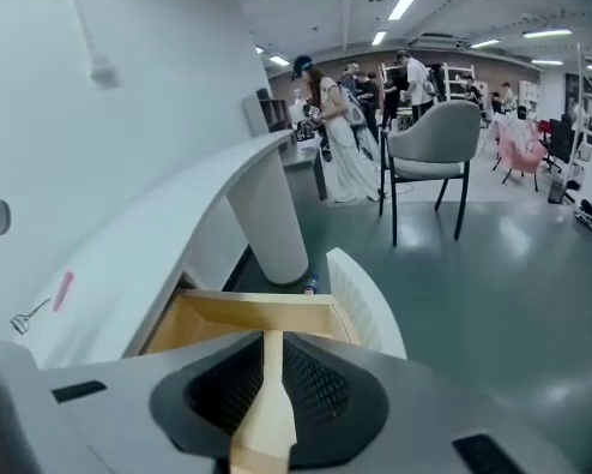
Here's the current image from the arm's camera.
The camera is separated from point column 119, row 340 by 0.08m.
Point column 309, row 209 appears at a camera distance of 1.68m.
Comparing point column 405, row 286 and point column 382, row 245, the more distant object is point column 382, row 245.
Point column 227, row 365 is at a depth of 0.07m.
From the viewpoint of this photo, point column 340, row 199 is 2.10m away.
From point column 206, row 77 to point column 382, row 245 it is 1.59m.
Measured from the camera, point column 206, row 77 is 0.88m away.
